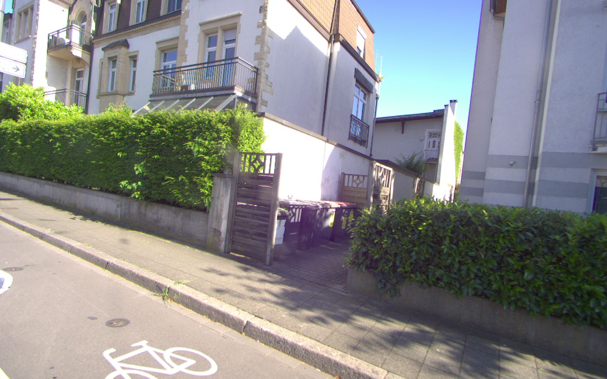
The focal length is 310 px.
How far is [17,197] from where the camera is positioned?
10476 mm

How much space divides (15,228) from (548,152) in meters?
11.7

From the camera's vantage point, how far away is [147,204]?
6.96 meters

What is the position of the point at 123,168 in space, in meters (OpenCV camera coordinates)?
(-4.30, -0.68, 7.38)

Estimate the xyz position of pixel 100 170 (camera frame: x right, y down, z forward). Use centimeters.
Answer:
(-521, -67, 793)

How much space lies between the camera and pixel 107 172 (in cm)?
780

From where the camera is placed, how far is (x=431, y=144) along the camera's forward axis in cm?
2825

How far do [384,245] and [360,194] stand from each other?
5.33 m

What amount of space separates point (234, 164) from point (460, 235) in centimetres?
392

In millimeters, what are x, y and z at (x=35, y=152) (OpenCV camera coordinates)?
(-8705, -1410, 10081)

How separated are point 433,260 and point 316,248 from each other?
148 inches

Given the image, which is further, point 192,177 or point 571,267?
point 192,177

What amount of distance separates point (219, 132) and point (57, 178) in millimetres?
7145

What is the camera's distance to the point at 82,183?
8557 mm

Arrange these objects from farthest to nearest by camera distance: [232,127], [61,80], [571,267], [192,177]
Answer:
[61,80]
[192,177]
[232,127]
[571,267]

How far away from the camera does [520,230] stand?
3341 mm

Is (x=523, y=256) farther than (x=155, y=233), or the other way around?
(x=155, y=233)

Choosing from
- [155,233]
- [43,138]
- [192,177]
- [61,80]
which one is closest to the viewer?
[192,177]

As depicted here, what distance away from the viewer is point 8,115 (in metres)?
13.2

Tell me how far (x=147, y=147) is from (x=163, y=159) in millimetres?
776

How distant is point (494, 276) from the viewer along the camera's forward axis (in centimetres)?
350

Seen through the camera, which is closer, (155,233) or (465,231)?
(465,231)

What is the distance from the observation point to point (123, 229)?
699 centimetres
